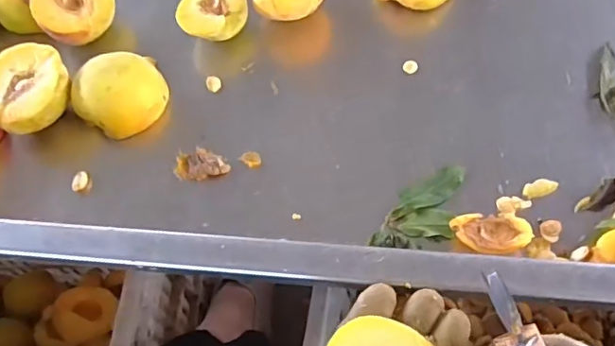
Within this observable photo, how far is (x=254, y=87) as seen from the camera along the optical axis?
0.444m

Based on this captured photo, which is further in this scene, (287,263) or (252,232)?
(252,232)

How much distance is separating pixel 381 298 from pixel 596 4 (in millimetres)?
325

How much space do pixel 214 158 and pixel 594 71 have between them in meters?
0.293

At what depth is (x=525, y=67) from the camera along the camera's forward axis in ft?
1.370

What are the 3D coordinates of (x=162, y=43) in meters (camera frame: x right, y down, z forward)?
(-0.127, -0.114, 0.493)

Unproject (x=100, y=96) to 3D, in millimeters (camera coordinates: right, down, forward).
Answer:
(-150, -56, 410)

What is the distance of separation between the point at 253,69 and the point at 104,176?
0.143 metres

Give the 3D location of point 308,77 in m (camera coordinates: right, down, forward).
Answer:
(0.002, -0.076, 0.445)

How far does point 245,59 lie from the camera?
46.3 cm

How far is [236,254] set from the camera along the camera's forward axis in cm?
31.6

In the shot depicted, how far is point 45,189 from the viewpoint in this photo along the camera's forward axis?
1.394 feet

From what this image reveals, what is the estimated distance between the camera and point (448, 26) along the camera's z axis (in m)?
0.454

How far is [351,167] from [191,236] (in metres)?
0.130

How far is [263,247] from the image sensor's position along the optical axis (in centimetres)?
31.9

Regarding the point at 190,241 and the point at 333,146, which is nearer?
the point at 190,241

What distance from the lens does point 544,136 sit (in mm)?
389

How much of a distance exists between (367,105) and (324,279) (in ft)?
0.548

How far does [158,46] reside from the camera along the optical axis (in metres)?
0.491

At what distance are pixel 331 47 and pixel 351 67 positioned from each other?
0.095 ft

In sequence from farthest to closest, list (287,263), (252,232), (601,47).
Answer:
(601,47)
(252,232)
(287,263)

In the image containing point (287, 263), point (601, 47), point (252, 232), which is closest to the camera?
point (287, 263)
